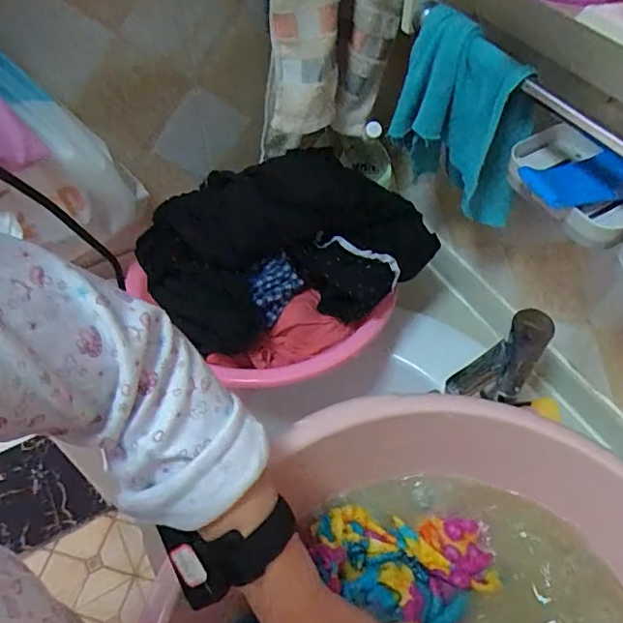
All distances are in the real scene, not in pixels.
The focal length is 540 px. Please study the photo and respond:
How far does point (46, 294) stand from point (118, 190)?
35.5 cm

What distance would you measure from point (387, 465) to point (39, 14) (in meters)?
0.59

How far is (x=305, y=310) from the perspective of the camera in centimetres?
65.5

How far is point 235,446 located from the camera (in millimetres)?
341

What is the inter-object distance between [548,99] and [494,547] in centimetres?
40.6

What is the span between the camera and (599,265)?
0.58 meters

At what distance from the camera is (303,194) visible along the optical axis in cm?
63.9

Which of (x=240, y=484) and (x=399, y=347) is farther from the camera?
(x=399, y=347)

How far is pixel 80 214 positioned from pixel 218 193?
15.1cm

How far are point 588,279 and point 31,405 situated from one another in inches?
22.38

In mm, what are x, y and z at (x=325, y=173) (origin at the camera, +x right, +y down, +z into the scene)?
(16, -161, 638)

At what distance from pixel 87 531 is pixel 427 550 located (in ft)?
3.48

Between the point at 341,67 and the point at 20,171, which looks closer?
the point at 20,171

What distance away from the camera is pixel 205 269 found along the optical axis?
630 mm

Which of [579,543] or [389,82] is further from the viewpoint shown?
[389,82]

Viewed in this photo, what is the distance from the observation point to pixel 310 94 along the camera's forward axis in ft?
1.86

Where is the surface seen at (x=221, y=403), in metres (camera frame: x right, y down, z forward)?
(-0.057, 0.058, 0.344)

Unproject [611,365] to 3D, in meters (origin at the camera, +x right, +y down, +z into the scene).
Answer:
(0.349, 0.062, 0.632)

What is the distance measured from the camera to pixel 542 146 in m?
0.52

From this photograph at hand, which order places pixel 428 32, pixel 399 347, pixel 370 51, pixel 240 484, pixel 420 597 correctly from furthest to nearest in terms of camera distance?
1. pixel 399 347
2. pixel 370 51
3. pixel 428 32
4. pixel 420 597
5. pixel 240 484

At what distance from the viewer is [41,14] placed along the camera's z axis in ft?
1.85

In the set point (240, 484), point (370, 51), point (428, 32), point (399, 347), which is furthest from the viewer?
point (399, 347)

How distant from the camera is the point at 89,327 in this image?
288 millimetres
